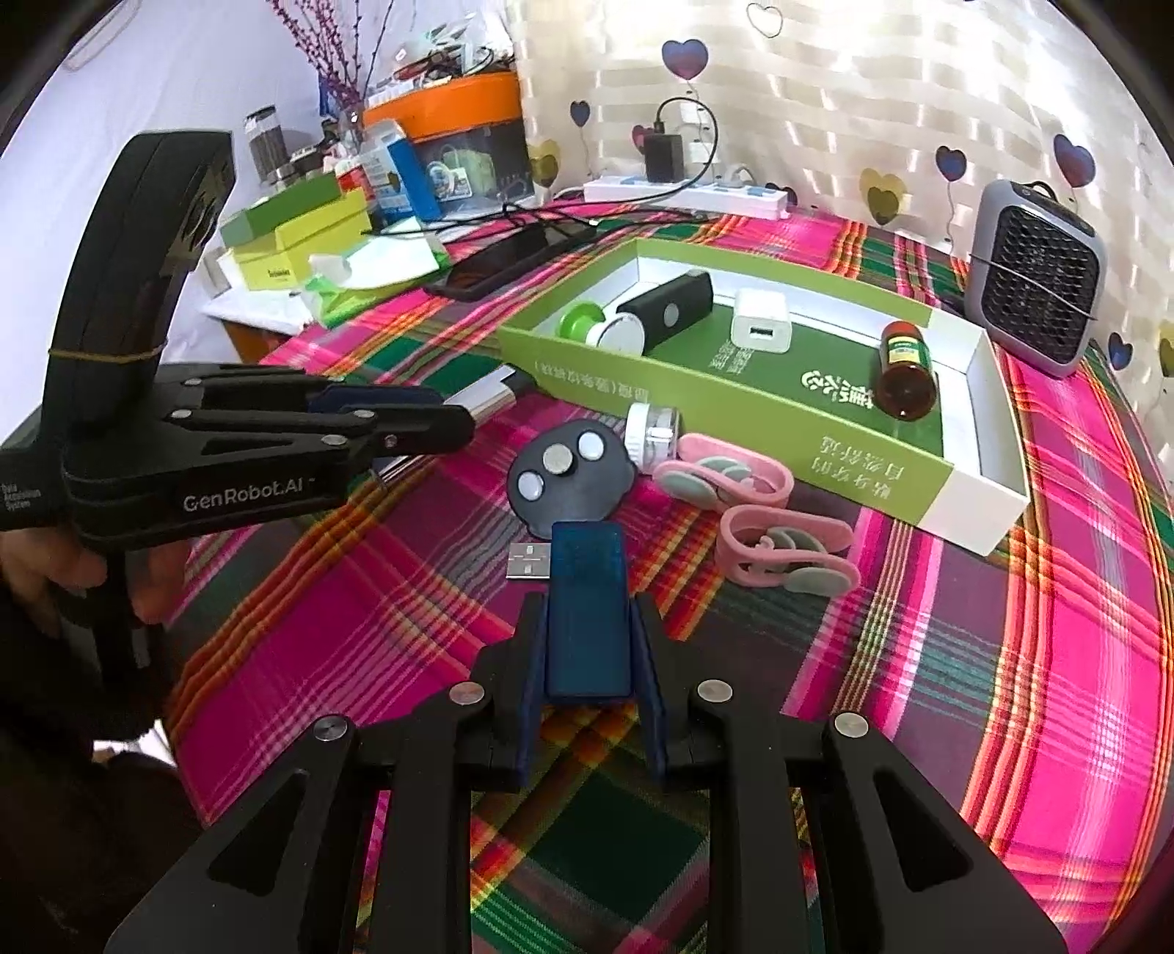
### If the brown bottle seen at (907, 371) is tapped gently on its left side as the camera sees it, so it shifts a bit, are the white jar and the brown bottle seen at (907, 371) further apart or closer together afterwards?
further apart

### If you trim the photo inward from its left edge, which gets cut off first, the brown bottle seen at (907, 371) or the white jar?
the white jar

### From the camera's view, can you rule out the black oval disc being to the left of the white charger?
no

